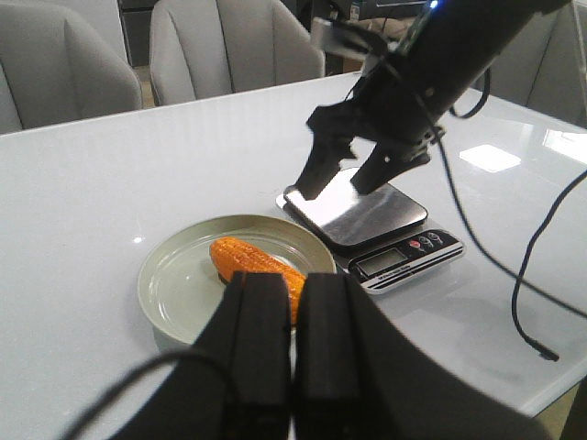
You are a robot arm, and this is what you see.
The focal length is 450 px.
What distance separates the surface at column 333, row 196 from the camera?
55.8 cm
Depth reading at the surface at column 226, row 23?
123.6 cm
What's the depth to the surface at column 557, row 171?
70.6 cm
Along the viewing direction, how far away is the surface at column 469, row 325?
43.9 cm
Give me the depth of the surface at column 23, row 80.
102.1 cm
What's the 3D distance the surface at column 333, row 196 to the surface at column 469, row 325?
21.1 cm
